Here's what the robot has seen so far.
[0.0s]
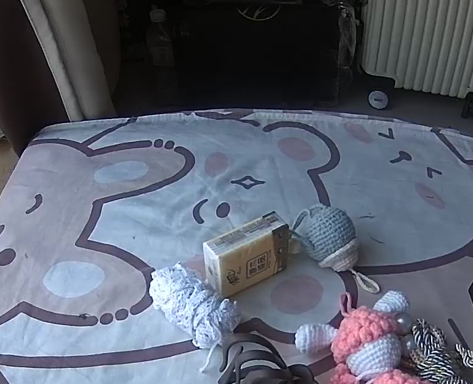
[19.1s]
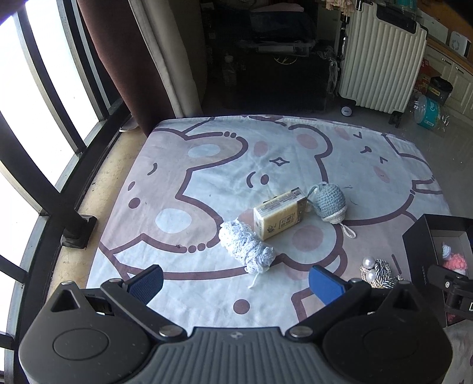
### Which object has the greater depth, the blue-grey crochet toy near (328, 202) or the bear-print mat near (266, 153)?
bear-print mat

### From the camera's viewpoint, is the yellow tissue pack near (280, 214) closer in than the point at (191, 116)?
Yes.

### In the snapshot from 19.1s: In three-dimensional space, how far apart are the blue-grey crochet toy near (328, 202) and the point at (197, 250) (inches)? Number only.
8.0

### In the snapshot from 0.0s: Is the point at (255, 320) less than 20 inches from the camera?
Yes.

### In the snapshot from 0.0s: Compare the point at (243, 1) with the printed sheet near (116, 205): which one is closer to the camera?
printed sheet near (116, 205)

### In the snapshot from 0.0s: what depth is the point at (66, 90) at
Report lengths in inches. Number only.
23.1

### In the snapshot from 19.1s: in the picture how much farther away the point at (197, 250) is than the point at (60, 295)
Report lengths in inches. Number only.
9.9

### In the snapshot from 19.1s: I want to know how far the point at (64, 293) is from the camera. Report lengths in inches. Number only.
2.8

